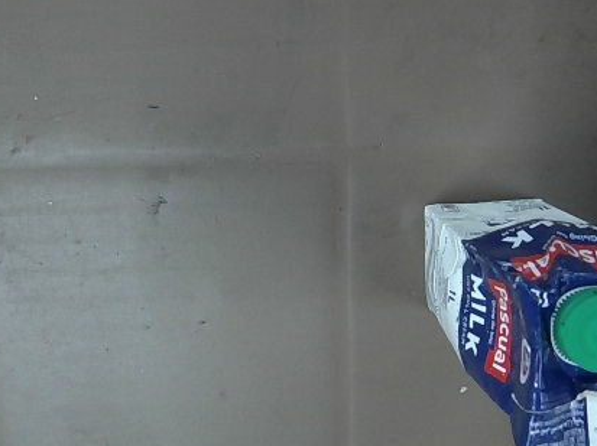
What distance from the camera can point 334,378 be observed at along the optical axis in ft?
1.48

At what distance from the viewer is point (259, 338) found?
44.7cm

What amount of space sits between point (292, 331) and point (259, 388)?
47 mm

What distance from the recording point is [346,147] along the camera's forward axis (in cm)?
42.6

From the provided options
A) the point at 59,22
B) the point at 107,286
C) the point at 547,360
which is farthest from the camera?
the point at 107,286

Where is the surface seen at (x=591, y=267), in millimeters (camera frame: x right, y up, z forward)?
(113, -17, 257)

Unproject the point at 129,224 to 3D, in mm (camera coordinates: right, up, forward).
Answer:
(-109, -1, 436)

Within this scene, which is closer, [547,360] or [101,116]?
[547,360]

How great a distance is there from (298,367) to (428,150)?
0.548ft

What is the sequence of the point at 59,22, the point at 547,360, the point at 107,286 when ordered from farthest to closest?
the point at 107,286 → the point at 59,22 → the point at 547,360

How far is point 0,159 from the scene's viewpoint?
43.0cm

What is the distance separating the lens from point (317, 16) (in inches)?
16.28

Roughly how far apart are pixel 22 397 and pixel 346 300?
231 mm

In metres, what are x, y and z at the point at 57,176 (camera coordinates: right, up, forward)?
(-0.154, 0.029, 0.432)

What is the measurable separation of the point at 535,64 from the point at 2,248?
359 millimetres

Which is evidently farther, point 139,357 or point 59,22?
point 139,357

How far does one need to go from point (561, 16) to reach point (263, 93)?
0.614 feet

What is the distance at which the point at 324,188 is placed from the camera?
0.43 meters

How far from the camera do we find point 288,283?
0.44 metres

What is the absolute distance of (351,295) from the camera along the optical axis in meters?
0.44

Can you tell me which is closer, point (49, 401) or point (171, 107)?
point (171, 107)

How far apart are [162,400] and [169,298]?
0.07 m

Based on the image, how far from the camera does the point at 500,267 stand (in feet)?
0.91
